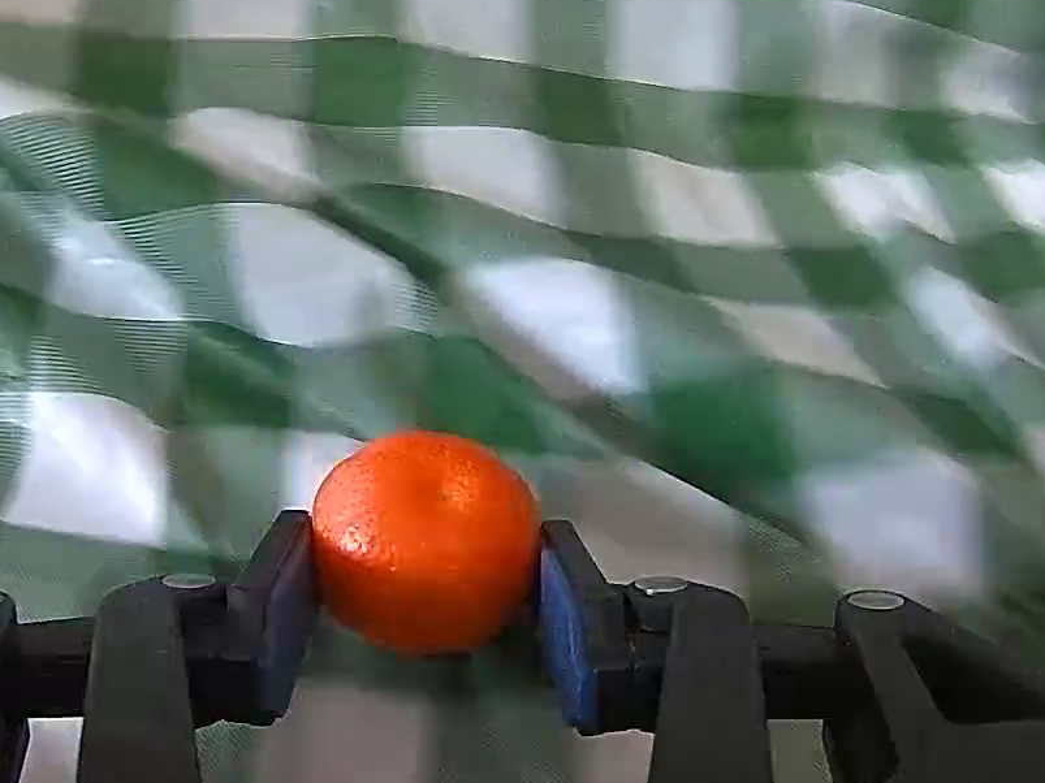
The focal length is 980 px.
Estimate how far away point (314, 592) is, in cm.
12.3
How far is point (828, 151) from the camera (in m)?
0.266
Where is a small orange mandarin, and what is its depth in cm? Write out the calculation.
Position in the image: (426, 533)
Opposite edges: (314, 542), (536, 542)
Apparent size = 536 - 314 = 222 px
Physical size ≈ 2.9 cm
Distance from the camera = focal length · physical size / apparent size = 980 · 2.9 / 222 = 12.8 cm
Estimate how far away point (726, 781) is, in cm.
6.3
